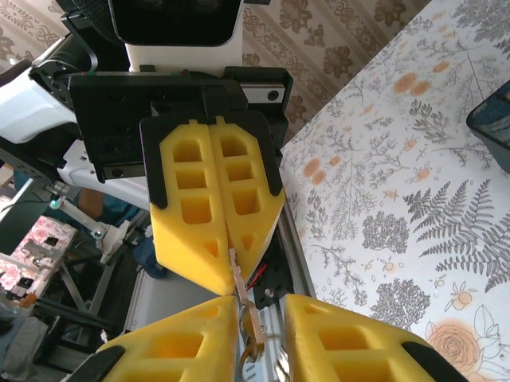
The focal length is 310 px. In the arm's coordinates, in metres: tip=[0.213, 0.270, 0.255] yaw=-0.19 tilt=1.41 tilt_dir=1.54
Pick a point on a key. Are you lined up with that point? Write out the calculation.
Key: at (253, 326)
Spot straight below the gripper: below the image
Error right in the image ≈ -0.001 m
Error up in the image ≈ -0.006 m (measured in the arm's xy plane; from this camera angle, the point appears above the landing spot)
Image right, in the arm's axes = (cos(yaw), sin(yaw)) = (cos(-0.19), sin(-0.19)) = (0.982, -0.189)
Image up, in the arm's axes = (-sin(yaw), cos(yaw)) = (0.189, 0.982)
Move = error right · image right + error up · image up = -0.001 · (0.982, -0.189) + (-0.006) · (0.189, 0.982) = (-0.002, -0.006) m
Target = tip + move = (0.213, 0.270) + (-0.002, -0.006) = (0.211, 0.264) m
Length of the move = √((-0.002)² + (-0.006)²) = 0.006 m
Lined up (within 0.02 m)? 0.006 < 0.02, so yes
